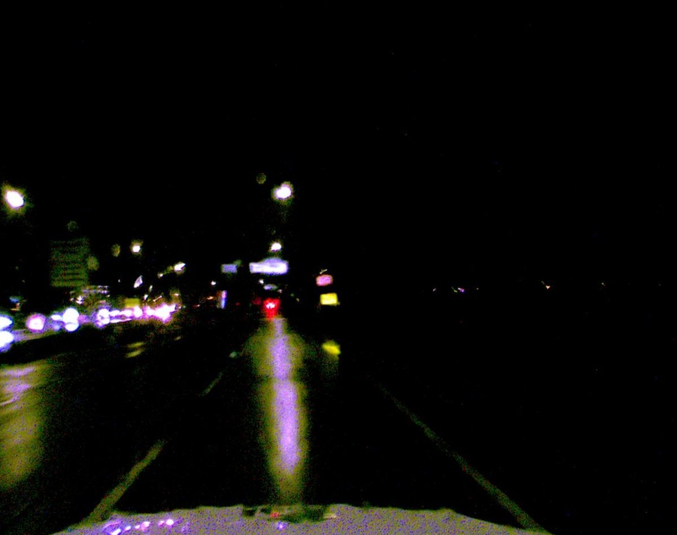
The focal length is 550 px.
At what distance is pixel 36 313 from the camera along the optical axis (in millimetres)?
20752

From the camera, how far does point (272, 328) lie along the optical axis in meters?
73.3

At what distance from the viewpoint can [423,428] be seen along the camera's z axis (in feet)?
21.7

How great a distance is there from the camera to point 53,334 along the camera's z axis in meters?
20.9

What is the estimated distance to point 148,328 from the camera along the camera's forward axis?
32.3m

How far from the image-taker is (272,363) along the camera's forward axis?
7273cm

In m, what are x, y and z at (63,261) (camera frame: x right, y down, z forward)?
(-11.06, -0.27, 21.23)

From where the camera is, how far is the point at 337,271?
34.7 m

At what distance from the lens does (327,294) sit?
3390 cm

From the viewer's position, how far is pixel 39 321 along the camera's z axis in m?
20.7
